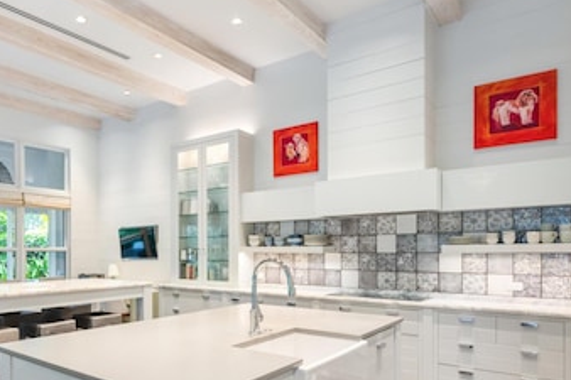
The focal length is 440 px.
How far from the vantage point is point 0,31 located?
3692 millimetres

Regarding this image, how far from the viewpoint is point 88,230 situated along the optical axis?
6280 millimetres

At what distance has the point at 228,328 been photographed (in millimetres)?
2178

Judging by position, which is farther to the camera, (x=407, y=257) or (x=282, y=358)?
(x=407, y=257)

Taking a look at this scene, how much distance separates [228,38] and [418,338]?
3249 mm

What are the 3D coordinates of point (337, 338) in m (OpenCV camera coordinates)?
(0.25, 0.77, 2.28)

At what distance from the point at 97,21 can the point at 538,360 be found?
172 inches

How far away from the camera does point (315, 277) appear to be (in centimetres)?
477

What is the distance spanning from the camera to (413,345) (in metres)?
3.64

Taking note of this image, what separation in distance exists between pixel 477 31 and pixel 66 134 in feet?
16.6

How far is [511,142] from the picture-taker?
13.4ft

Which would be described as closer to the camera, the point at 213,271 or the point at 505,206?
the point at 505,206

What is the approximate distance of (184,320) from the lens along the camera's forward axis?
2.38 metres

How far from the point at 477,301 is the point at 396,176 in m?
1.17

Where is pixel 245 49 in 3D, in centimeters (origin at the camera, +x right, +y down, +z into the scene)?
(-48, -143, 491)

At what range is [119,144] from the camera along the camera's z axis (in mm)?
6407

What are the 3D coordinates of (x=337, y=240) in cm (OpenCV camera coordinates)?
(47, 54, 470)

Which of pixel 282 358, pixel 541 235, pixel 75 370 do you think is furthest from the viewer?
pixel 541 235

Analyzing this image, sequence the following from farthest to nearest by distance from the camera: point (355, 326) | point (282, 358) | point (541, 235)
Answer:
point (541, 235)
point (355, 326)
point (282, 358)

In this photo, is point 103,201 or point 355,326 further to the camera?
point 103,201

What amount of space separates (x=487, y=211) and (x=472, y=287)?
64cm

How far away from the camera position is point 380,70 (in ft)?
14.3

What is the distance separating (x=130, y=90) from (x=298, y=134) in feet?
7.14
